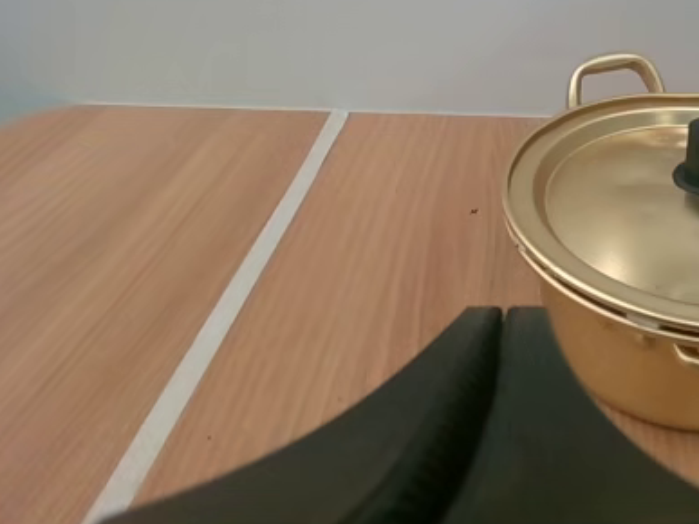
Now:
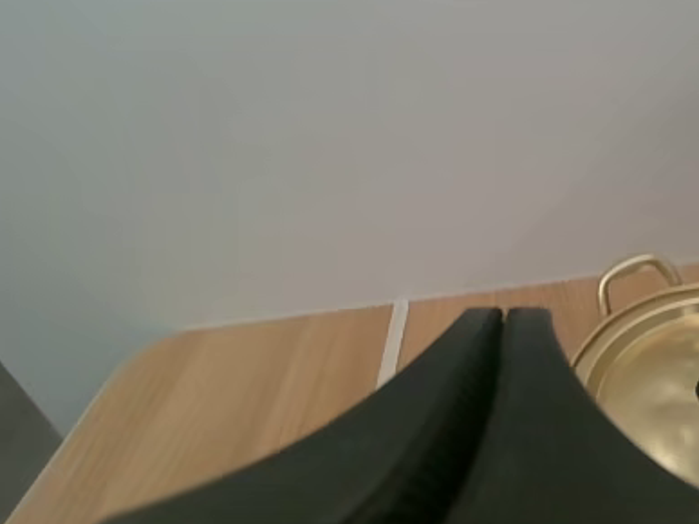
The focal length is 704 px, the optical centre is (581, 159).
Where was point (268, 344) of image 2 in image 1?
[178, 128]
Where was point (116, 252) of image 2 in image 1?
[16, 0]
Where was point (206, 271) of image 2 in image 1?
[122, 46]
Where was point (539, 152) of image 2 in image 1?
out of view
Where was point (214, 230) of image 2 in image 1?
out of view
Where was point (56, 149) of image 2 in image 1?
out of view
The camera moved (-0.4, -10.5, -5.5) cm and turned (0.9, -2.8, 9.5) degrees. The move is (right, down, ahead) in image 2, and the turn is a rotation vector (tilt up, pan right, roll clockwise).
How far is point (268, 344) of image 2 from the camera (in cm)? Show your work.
In image 1: (178, 128)
Lens distortion: small
With the camera's turn undone = (178, 128) rotated by (-0.9, 2.8, -9.5) degrees = (224, 202)
Disparity in y = 202 - 344 = -142 px
Pixels from centre = 202 - 159 = 43 px
Depth = (focal length * move down - pixels from centre * move ahead) / disparity = (704 * (-10.5) - 43 * (-5.5)) / (-142) = (-7392 - (-236.5)) / (-142) = -7155.5 / (-142) = 50.4 cm
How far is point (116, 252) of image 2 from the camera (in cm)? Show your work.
In image 1: (16, 0)
Lens distortion: too large to triangulate
Estimated depth ~ 52.2 cm
